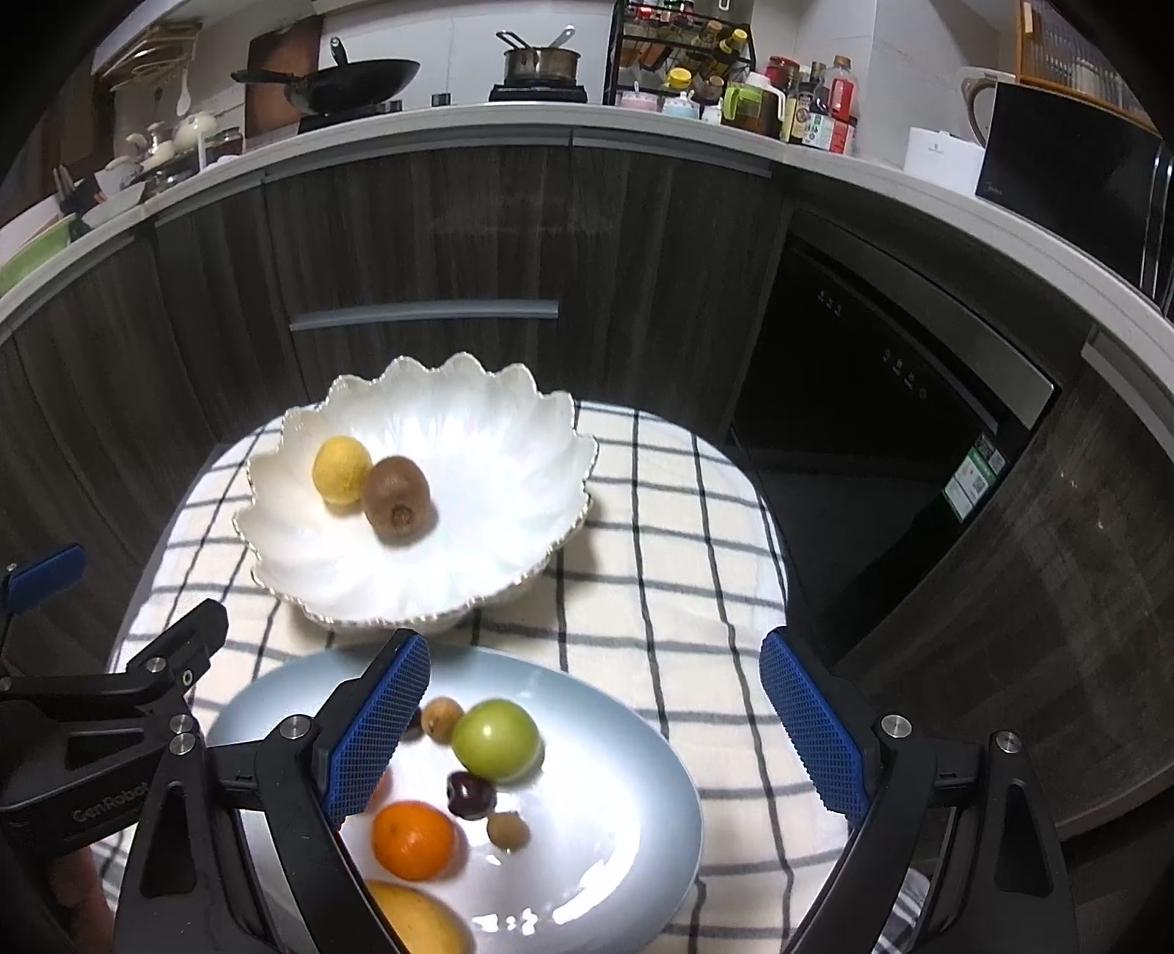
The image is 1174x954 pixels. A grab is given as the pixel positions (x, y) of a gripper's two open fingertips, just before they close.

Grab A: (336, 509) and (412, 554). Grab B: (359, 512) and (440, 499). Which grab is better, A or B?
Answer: B

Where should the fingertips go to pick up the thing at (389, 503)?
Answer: [[354, 521], [442, 490]]

